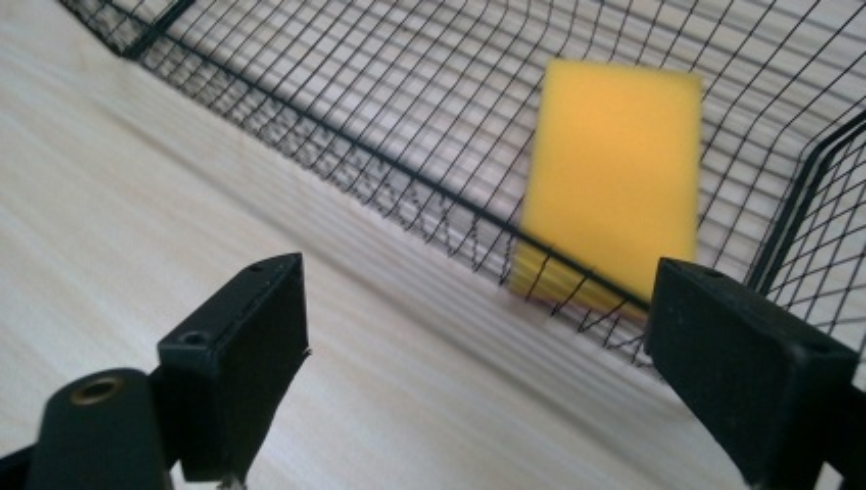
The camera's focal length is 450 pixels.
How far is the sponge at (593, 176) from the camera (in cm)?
18.4
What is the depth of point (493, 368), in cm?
19.5
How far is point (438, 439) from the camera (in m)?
0.187
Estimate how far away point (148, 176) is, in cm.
24.5
